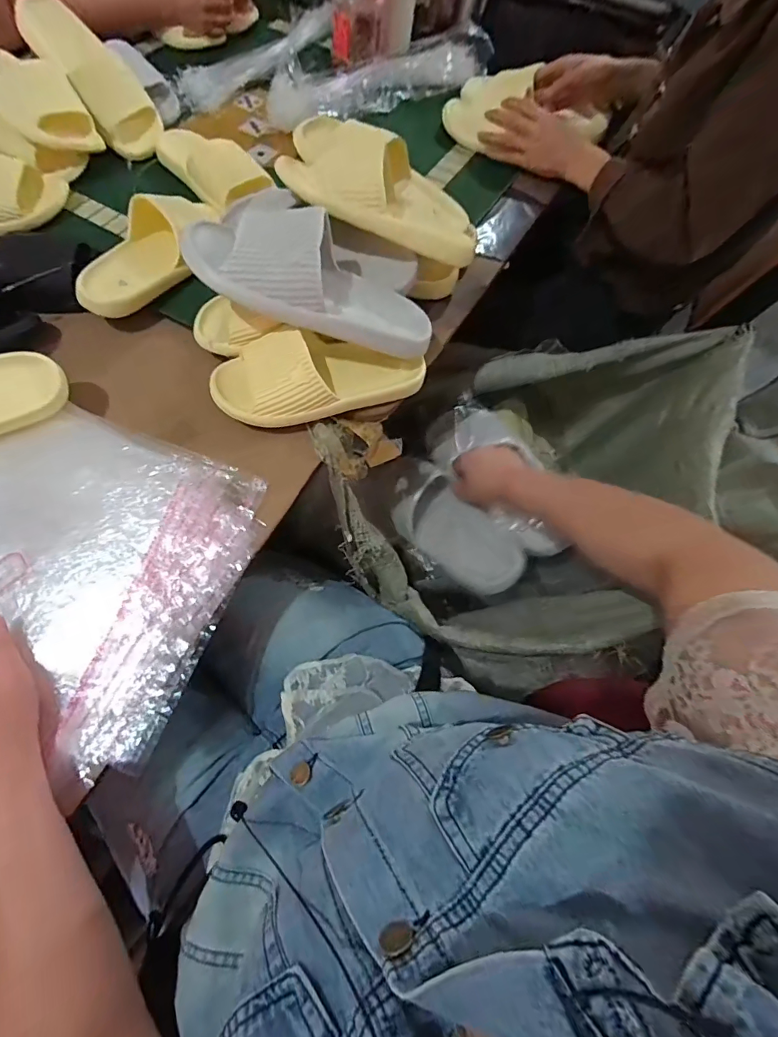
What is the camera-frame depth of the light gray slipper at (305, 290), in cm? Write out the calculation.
Edges: (180, 240), (431, 325)
Real size across the line of sight: about 28.6 cm
Size in the image = sqrt((431 - 180)^2 + (325 - 240)^2) = 265 px
Focal length: about 460 px
Depth = focal length * real size / size in the image = 460 * 28.6 / 265 = 49.6 cm
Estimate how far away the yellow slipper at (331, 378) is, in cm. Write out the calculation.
Edges: (217, 406), (422, 358)
Real size across the line of sight: about 24.1 cm
Size in the image = sqrt((422 - 217)^2 + (406 - 358)^2) = 211 px
Depth = focal length * real size / size in the image = 460 * 24.1 / 211 = 52.5 cm
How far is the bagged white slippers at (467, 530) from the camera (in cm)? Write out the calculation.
Edges: (451, 410), (555, 555)
Real size across the line of sight: about 26.4 cm
Size in the image = sqrt((555 - 451)^2 + (555 - 410)^2) = 178 px
Depth = focal length * real size / size in the image = 460 * 26.4 / 178 = 68.2 cm
